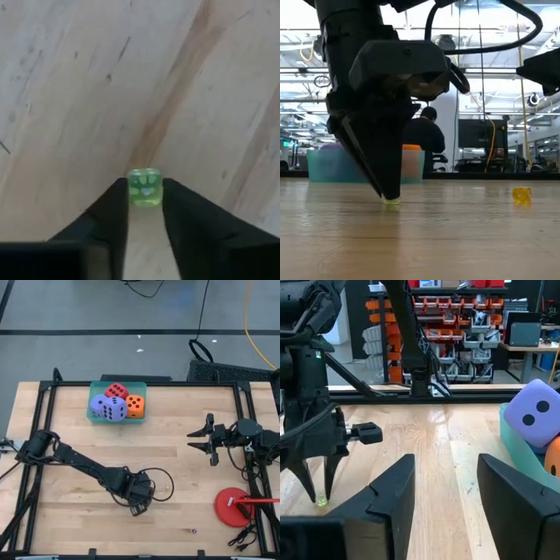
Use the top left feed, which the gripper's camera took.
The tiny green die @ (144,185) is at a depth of eleven centimetres.
